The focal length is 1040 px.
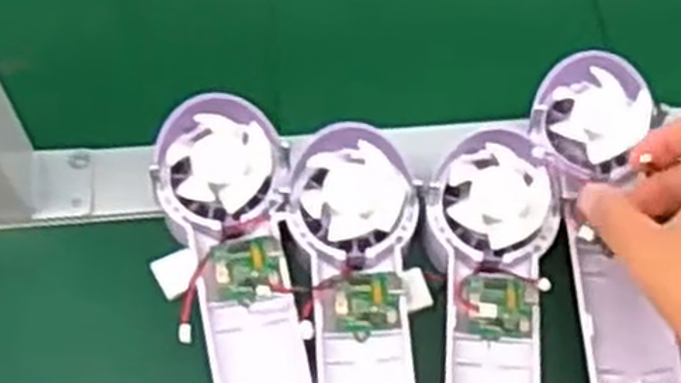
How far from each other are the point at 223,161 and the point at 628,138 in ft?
0.64

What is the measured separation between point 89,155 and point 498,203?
0.22m

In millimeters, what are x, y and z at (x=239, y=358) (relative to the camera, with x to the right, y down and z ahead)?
(-46, 76, 473)

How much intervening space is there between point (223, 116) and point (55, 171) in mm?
102

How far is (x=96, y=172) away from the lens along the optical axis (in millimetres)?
549

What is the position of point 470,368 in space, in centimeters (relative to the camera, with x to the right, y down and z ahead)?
(6.0, 8.2, 48.1)

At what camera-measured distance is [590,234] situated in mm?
471

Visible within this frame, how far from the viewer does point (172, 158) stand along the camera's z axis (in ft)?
1.63

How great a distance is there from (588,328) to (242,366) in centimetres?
15.7

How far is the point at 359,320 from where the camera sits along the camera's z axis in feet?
1.56

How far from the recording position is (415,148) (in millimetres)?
507

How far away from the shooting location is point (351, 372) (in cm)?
47.6

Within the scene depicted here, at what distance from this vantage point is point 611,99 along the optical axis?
51.4cm

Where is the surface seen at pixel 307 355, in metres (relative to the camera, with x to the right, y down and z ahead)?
(-0.015, 0.074, 0.471)

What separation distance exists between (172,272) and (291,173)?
0.08 metres

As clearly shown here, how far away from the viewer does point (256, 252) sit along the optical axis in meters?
0.49

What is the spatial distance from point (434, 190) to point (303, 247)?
6.8 centimetres

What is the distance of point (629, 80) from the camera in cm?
51.7
